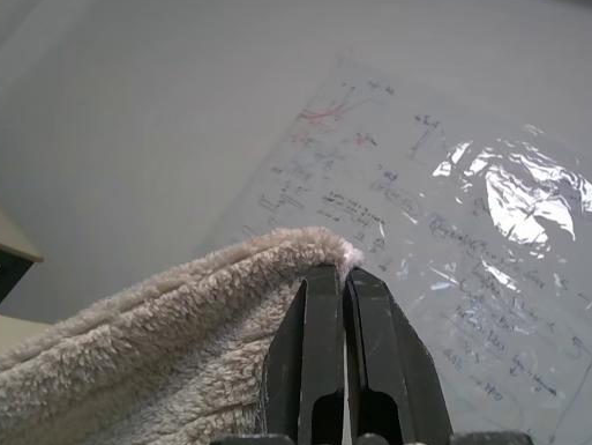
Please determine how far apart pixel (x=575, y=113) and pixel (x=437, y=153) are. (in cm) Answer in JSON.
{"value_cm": 34.7}
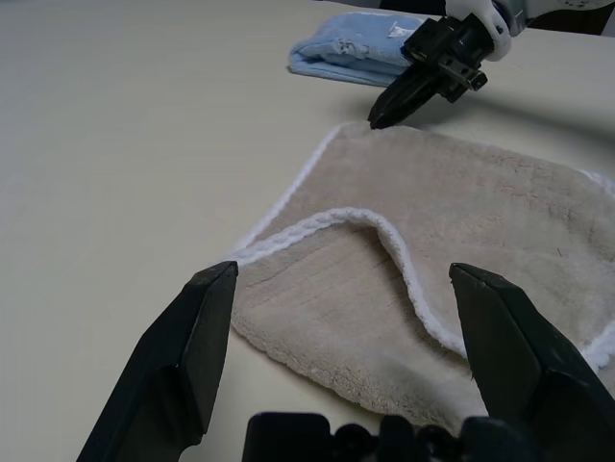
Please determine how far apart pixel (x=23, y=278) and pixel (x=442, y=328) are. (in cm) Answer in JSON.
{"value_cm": 25.2}
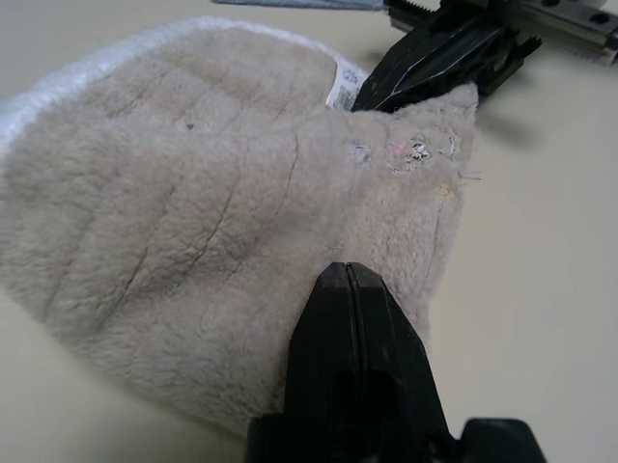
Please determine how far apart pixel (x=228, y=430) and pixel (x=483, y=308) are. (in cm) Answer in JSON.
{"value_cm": 9.7}
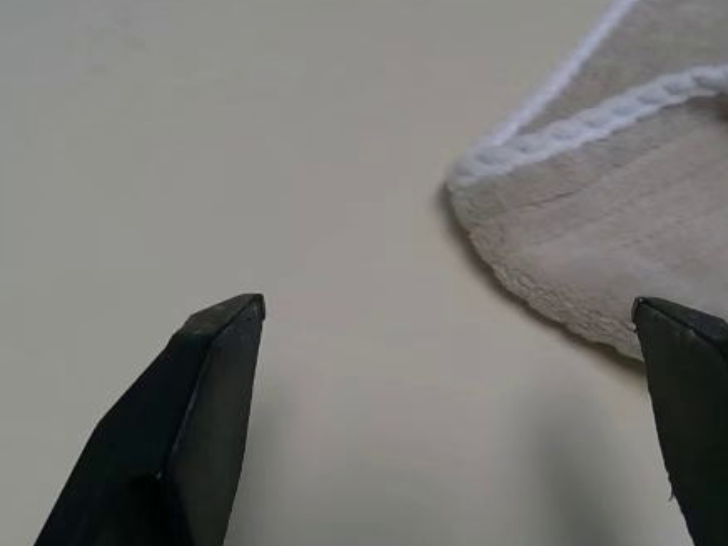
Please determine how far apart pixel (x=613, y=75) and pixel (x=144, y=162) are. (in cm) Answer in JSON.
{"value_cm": 18.1}
